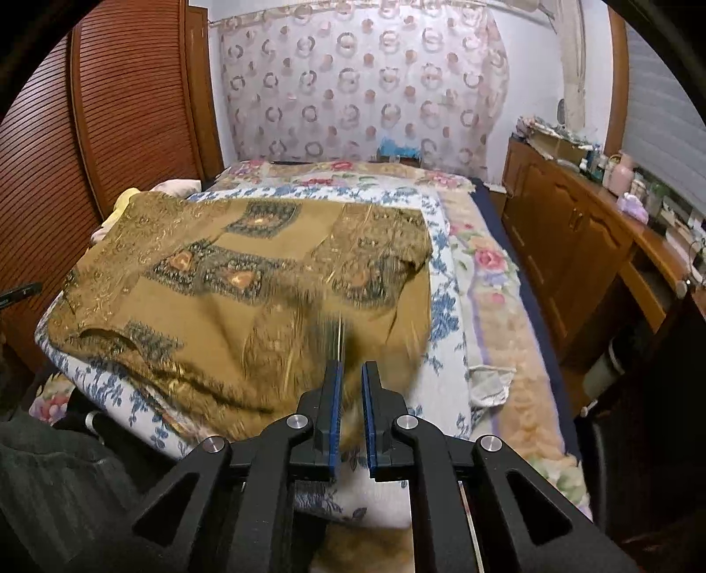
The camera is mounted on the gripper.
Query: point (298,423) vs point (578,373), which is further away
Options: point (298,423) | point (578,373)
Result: point (578,373)
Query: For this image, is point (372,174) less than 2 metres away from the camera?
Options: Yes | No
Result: Yes
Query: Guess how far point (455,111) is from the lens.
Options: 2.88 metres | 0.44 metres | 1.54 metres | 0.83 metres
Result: 1.54 metres
